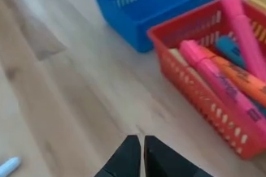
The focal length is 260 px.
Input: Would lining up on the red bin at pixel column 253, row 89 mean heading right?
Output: Yep.
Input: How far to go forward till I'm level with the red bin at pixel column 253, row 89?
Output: 5.0 inches.
